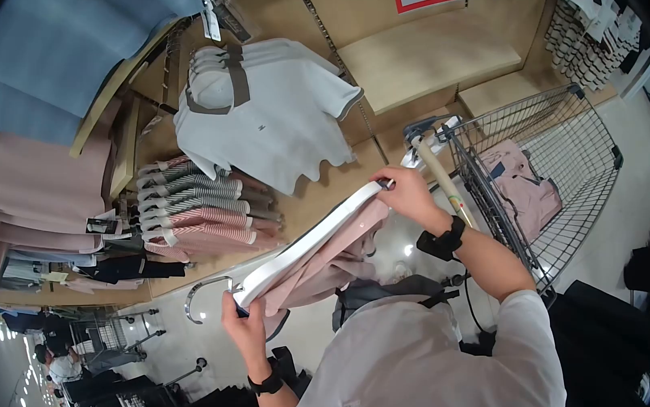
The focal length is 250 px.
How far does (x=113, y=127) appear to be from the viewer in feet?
1.724

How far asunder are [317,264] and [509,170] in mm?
862

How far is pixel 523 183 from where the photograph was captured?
0.755 meters

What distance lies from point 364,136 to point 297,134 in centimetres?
62.2

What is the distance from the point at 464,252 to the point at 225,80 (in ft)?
2.077

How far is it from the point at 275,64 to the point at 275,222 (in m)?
0.922

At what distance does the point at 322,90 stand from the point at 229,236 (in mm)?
598

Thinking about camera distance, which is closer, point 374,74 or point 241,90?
point 241,90

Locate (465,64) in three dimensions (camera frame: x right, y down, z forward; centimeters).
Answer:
(41.0, -40.7, 55.3)

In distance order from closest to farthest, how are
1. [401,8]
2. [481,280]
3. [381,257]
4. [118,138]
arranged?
1. [481,280]
2. [118,138]
3. [401,8]
4. [381,257]

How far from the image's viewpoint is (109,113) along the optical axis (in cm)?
47.8

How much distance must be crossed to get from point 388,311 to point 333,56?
0.801m

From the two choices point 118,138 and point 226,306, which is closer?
point 226,306

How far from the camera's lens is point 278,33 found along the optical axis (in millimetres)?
626

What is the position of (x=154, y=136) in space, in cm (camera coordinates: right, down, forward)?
(-69.1, -28.0, 80.8)

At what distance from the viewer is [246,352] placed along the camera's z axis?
0.322 m

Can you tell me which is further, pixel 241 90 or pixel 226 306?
pixel 241 90

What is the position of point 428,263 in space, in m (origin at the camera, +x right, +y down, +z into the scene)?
(0.597, 0.337, 1.303)

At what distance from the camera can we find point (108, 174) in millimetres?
490

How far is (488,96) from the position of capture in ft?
3.575

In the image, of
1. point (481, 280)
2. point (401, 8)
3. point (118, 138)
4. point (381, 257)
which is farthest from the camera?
point (381, 257)

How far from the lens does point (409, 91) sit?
0.610m

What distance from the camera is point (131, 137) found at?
0.513 m
